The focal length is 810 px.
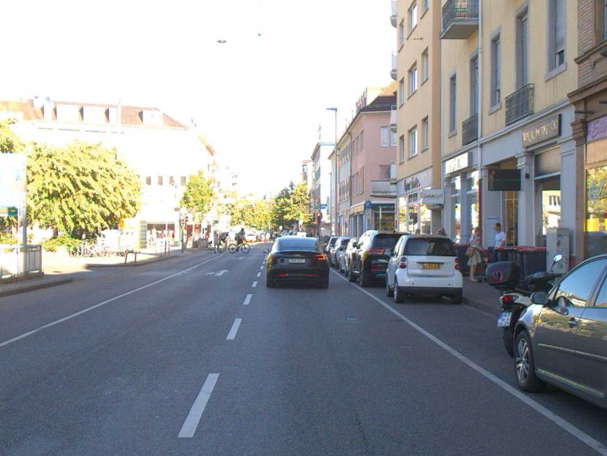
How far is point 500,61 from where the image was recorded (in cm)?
2589

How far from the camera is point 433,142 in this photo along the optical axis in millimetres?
37453

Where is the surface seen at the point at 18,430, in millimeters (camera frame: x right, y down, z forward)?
(-2221, 1501, 6325)

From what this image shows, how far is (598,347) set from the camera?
21.5 feet

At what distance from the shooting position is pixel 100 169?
172 feet

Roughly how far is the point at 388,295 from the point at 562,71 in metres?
6.83

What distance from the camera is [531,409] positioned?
7306 mm

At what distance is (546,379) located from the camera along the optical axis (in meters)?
8.22

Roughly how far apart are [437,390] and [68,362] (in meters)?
4.35

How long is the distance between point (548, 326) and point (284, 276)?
50.9 feet

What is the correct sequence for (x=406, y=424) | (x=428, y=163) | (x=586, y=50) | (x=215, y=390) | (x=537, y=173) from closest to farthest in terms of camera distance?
(x=406, y=424), (x=215, y=390), (x=586, y=50), (x=537, y=173), (x=428, y=163)

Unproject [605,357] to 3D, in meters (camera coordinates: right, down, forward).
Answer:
(2.44, 0.99, 6.52)

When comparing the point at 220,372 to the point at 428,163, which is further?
the point at 428,163

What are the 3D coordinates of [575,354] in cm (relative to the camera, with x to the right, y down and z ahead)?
(243, 107, 723)

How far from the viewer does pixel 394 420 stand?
22.4ft

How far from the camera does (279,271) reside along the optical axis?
900 inches

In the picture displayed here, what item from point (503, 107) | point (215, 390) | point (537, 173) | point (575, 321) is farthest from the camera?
point (503, 107)

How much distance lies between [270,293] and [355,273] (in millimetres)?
6567

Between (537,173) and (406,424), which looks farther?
(537,173)

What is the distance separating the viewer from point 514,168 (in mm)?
23550

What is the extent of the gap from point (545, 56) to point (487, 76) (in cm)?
613

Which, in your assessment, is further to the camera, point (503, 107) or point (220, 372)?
point (503, 107)

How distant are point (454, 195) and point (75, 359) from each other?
85.0 ft
